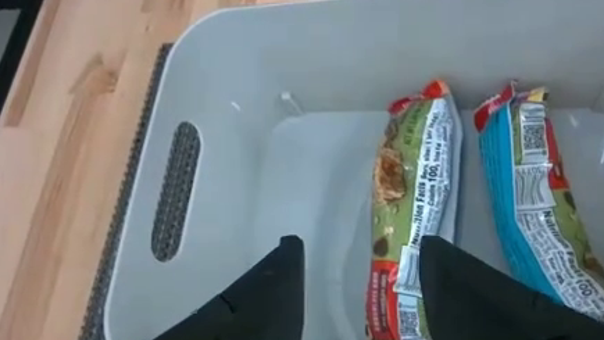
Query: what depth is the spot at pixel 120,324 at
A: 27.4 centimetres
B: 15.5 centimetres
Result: B
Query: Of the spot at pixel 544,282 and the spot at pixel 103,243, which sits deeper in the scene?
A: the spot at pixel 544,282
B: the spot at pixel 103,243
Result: B
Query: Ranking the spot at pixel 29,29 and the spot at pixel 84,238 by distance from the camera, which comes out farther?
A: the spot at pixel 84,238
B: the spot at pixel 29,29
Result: B
